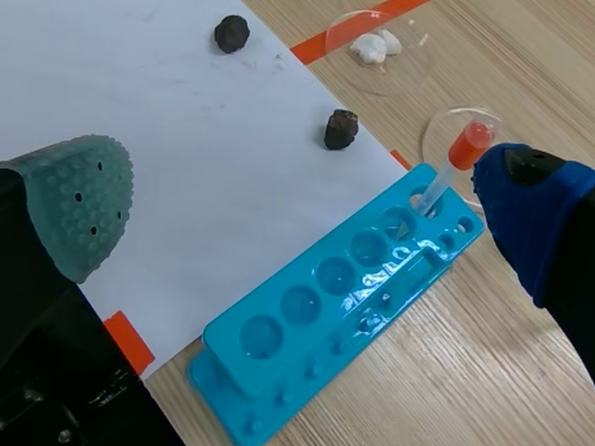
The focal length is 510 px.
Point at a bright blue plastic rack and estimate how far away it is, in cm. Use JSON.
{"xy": [276, 346], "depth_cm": 22.2}
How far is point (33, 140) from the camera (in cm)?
31.6
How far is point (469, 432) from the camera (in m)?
0.29
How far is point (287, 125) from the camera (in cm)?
36.8
